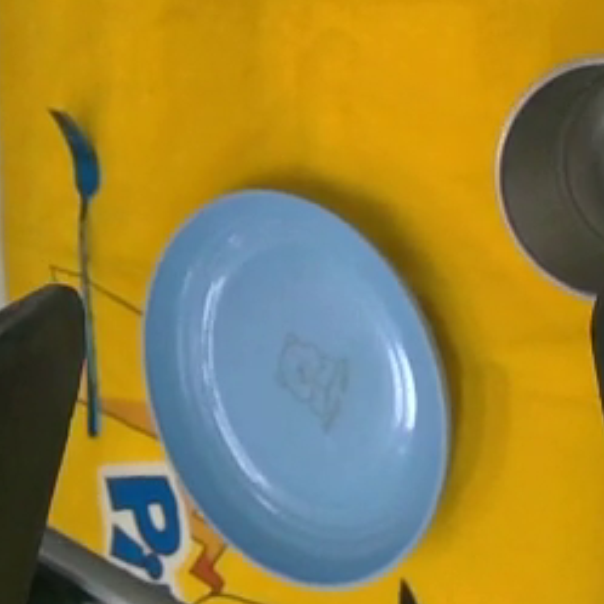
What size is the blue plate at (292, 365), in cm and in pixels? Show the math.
Real size: about 19.5 cm
Edges: (209, 204), (383, 570)
Apparent size = sqrt((383 - 209)^2 + (570 - 204)^2) = 405 px
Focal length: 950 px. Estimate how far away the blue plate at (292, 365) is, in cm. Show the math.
Distance = focal length * real size / apparent size = 950 * 19.5 / 405 = 45.7 cm
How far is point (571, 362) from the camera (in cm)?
39.6
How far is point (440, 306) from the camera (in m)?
0.43
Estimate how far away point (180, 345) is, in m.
0.53
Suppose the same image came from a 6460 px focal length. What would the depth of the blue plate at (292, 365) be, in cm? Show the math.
Distance = focal length * real size / apparent size = 6460 * 19.5 / 405 = 311.0 cm
